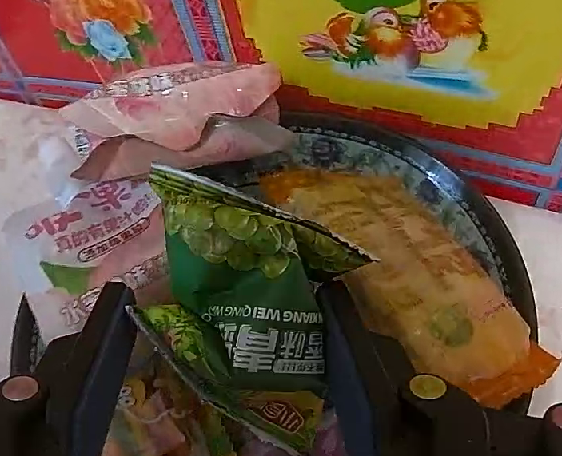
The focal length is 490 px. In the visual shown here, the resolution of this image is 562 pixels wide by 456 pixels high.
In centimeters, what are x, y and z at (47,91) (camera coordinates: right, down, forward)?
(-13.4, -7.7, 25.2)

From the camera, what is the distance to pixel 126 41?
194 millimetres

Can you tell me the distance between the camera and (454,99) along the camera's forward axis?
0.521 feet

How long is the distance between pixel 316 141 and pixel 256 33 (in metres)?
0.049

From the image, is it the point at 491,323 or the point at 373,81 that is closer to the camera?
the point at 491,323

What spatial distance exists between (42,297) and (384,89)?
0.133 metres

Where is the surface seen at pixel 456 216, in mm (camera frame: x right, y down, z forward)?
(62, -3, 166)

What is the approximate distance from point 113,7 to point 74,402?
0.532 ft

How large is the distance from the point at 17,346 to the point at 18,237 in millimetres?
40

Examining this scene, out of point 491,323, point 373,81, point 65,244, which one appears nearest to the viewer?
point 491,323

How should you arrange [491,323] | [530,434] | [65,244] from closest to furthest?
1. [530,434]
2. [491,323]
3. [65,244]

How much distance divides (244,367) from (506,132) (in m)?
0.124

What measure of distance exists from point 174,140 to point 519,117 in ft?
0.380

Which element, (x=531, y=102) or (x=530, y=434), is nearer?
(x=530, y=434)

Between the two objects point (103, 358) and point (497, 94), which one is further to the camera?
point (497, 94)

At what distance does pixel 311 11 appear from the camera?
14.9 cm

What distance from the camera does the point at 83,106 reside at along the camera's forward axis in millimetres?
133

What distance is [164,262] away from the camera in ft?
0.469

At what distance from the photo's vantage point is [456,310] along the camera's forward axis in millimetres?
124

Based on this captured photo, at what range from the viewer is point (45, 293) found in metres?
0.132

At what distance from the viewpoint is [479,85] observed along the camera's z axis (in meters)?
0.149

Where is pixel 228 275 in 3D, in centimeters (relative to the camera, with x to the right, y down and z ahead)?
(-1.1, 1.1, 10.7)

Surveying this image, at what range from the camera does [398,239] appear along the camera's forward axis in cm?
14.3
